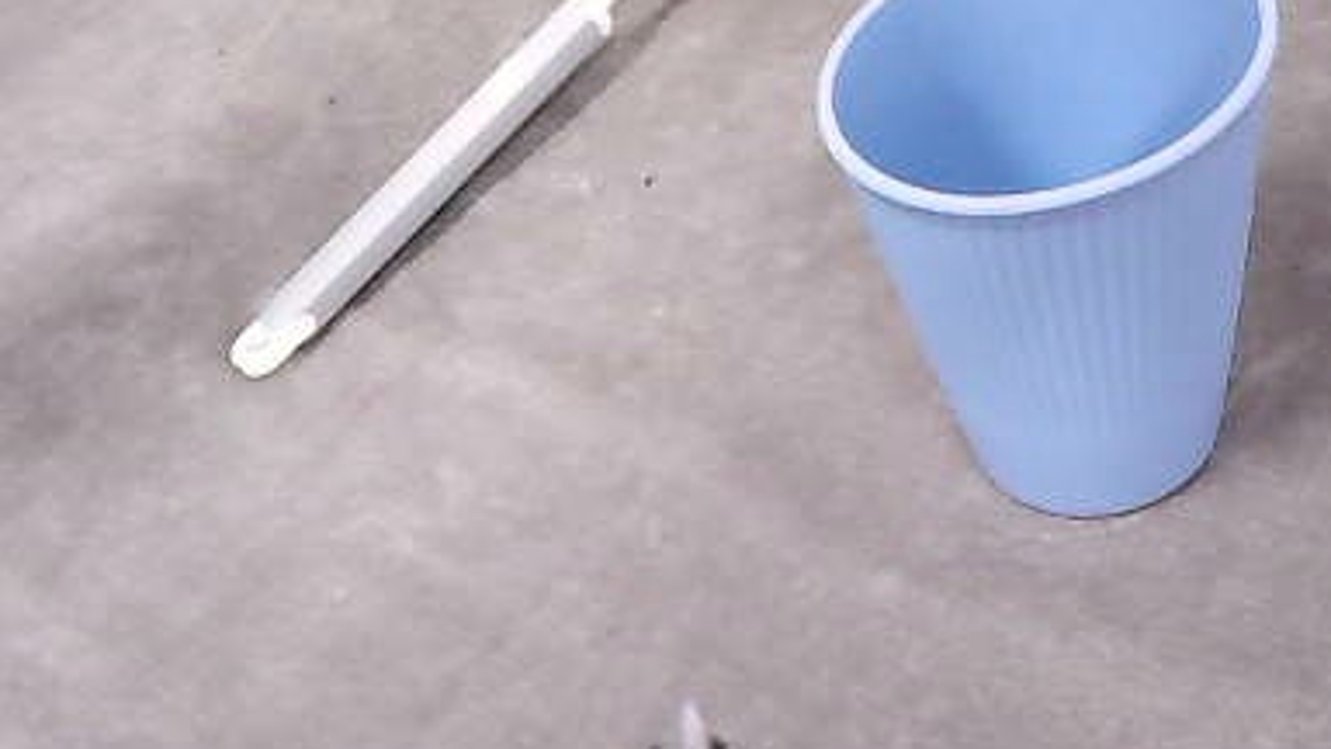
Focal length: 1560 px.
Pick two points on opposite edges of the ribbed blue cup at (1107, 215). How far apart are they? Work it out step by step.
Real span: about 7.5 cm
Opposite edges: (855, 180), (1246, 235)
Span in pixels = sqrt((1246 - 855)^2 + (235 - 180)^2) = 395 px
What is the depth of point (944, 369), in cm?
32.8
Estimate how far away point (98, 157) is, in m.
0.565
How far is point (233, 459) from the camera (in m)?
0.445
